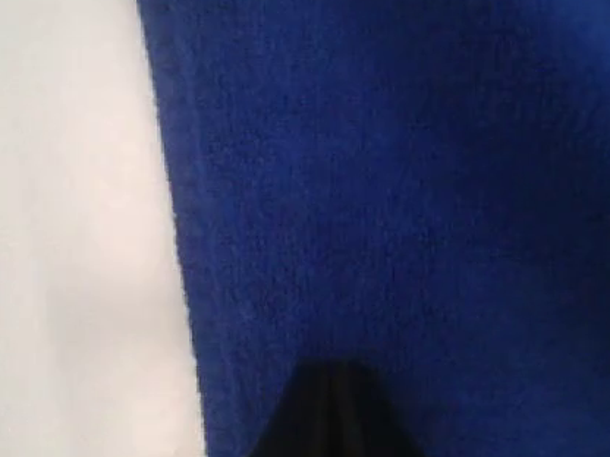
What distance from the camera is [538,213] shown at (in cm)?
11.3

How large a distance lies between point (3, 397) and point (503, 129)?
0.099 meters

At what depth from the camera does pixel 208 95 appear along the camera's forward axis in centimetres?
11.1

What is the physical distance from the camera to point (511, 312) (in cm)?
11.5

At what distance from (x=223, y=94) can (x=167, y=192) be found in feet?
0.075

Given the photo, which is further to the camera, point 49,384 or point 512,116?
point 49,384

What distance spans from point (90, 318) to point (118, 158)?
0.029 meters

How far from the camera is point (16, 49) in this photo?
0.401 ft

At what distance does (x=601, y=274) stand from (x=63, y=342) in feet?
0.303

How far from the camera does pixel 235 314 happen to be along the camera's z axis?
116 millimetres

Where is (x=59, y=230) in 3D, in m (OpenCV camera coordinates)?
(-0.043, 0.000, 0.127)

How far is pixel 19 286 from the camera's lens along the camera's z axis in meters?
0.129

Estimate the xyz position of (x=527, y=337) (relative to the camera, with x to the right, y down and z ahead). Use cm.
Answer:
(3.6, 1.8, 11.6)

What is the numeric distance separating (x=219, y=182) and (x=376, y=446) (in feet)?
0.155

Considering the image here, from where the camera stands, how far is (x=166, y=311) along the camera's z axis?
12.8cm

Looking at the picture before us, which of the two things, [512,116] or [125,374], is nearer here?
[512,116]

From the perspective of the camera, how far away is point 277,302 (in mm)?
114

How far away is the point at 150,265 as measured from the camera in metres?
0.127

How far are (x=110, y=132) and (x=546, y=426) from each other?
87 mm

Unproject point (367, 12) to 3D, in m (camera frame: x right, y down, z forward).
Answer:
(0.009, -0.032, 0.107)
